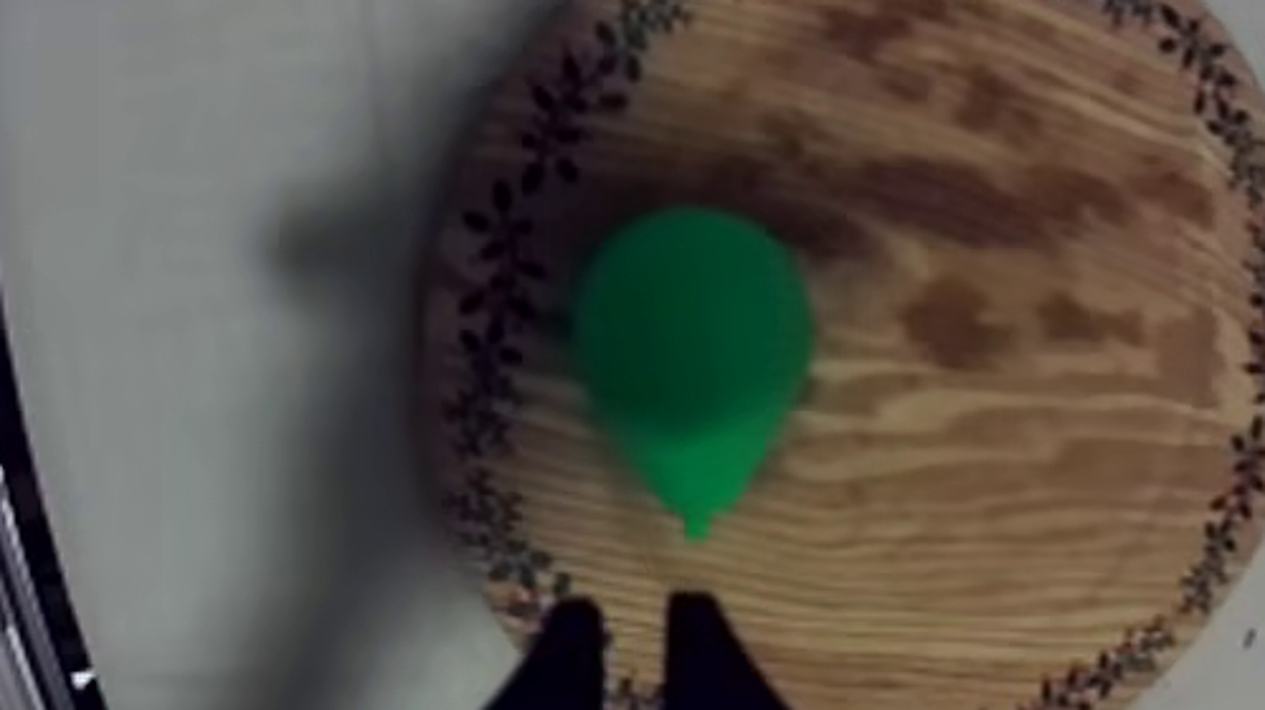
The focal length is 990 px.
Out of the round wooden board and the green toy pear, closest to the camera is the green toy pear.
